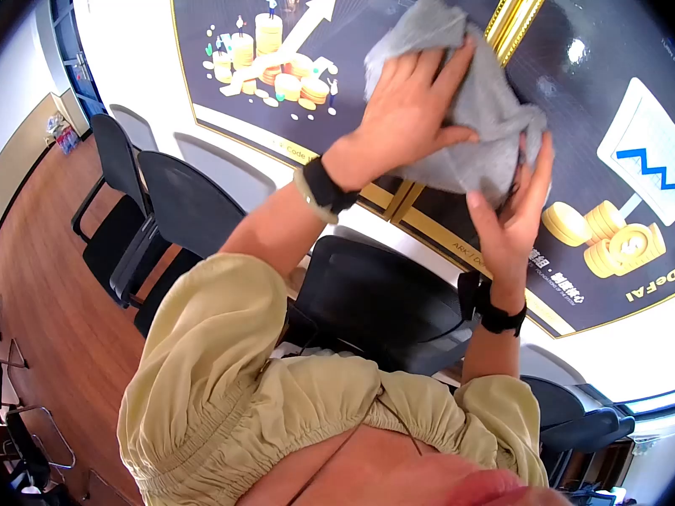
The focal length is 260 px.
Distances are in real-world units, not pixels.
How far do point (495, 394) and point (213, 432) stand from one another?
1.017 feet

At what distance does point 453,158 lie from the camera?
0.255m

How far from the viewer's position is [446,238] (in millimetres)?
417

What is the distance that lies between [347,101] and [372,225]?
0.316 m

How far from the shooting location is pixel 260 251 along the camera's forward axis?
26.9 cm

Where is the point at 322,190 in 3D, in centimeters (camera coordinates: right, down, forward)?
(-1.5, -6.0, 24.5)

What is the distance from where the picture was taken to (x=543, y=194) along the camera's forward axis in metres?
0.175

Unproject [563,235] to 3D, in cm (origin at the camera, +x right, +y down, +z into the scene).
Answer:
(31.0, -2.7, 25.4)

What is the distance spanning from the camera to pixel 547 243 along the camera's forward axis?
285 mm

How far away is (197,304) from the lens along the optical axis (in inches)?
8.89

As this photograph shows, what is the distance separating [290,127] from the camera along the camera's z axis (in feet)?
1.259

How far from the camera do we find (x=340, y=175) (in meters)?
0.244

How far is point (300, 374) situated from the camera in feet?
0.728

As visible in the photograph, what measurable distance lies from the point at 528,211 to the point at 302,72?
31.3 cm

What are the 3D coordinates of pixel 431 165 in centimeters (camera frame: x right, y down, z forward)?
(11.1, -10.4, 28.1)
